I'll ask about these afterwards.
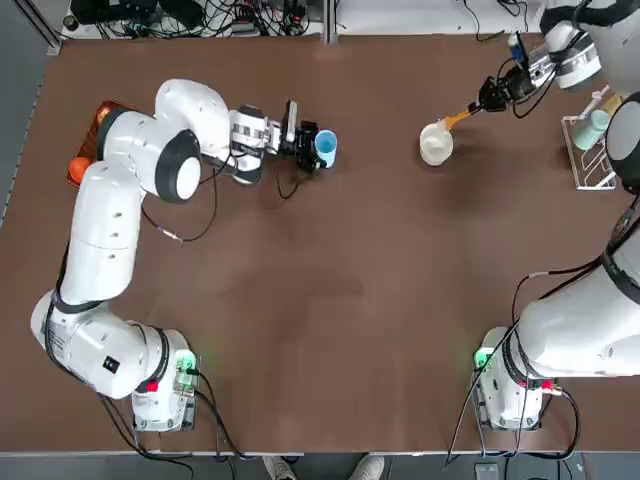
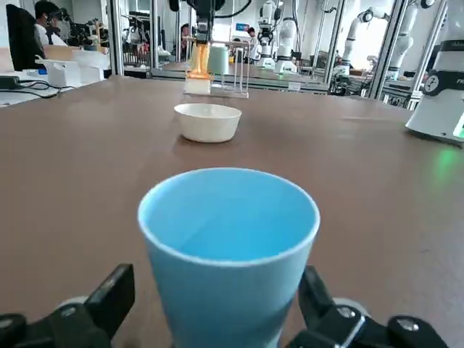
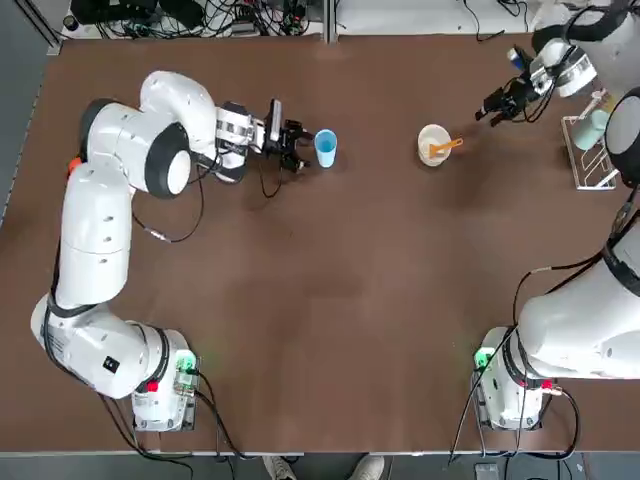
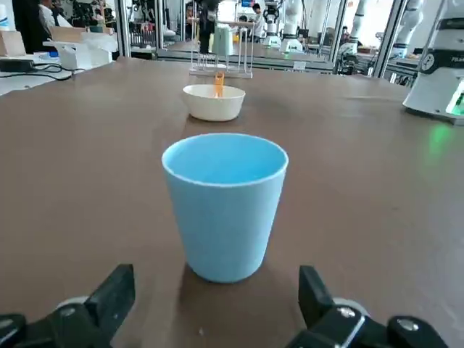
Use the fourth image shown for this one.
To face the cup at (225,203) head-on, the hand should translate 0.4 cm right and 3.8 cm up.
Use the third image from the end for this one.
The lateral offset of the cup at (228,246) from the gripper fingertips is 0.6 cm right.
